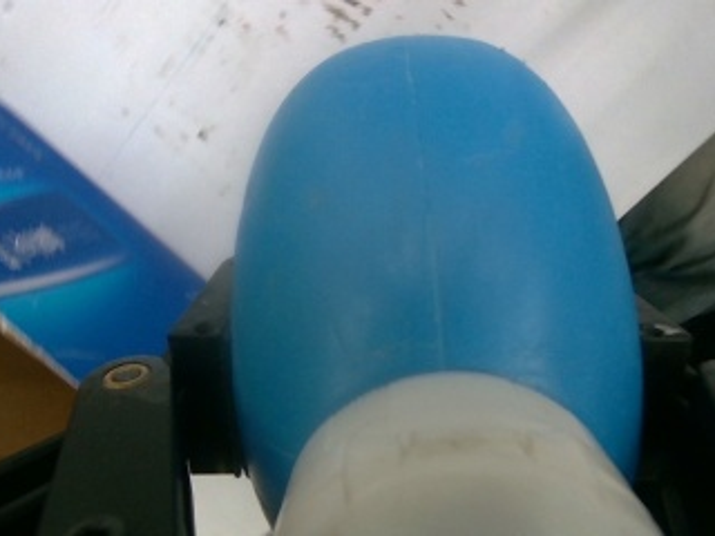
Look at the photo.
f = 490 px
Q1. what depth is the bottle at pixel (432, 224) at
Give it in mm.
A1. The depth is 70 mm.

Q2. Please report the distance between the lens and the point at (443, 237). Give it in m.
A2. Around 0.069 m.

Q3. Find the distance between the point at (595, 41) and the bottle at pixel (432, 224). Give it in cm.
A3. They're about 31.6 cm apart.

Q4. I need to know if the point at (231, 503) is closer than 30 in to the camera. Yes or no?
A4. Yes

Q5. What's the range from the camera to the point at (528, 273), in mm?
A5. It's roughly 68 mm from the lens.

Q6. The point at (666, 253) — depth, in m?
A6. Maybe 0.481 m.

